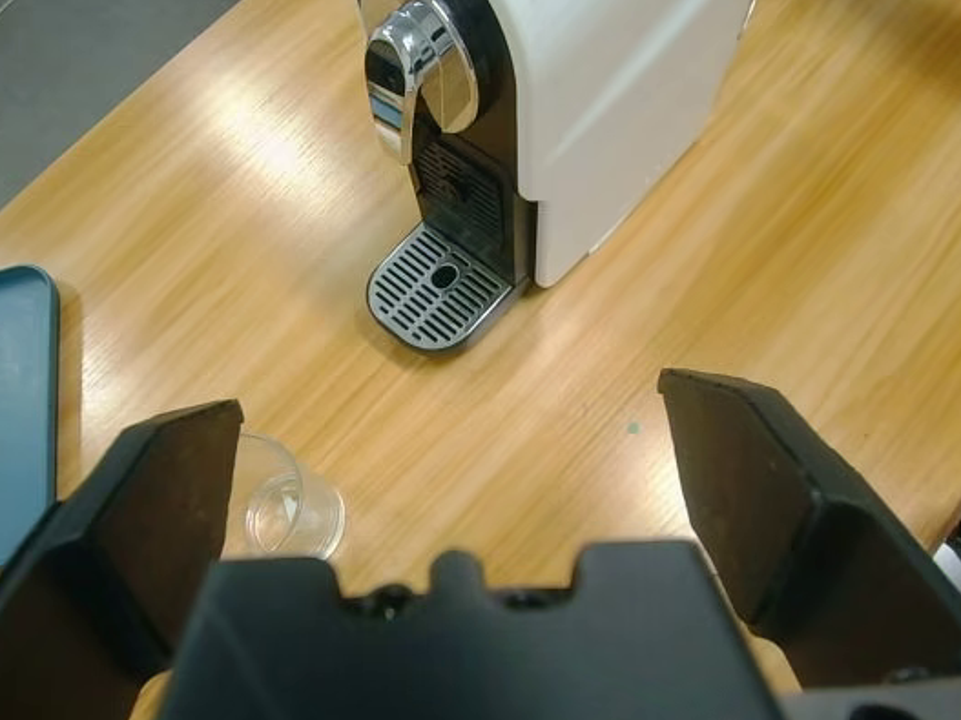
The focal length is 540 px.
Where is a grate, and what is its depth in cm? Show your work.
Position in the image: (431, 294)
Edge pixels: (399, 336), (466, 252)
Apparent size = √((466 - 399)² + (336 - 252)²) = 107 px
True size ≈ 7.4 cm
Depth = focal length × true size / apparent size = 540 × 7.4 / 107 = 37.3 cm
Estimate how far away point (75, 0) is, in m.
1.672
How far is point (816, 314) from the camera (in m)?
0.350
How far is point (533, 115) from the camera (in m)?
0.228
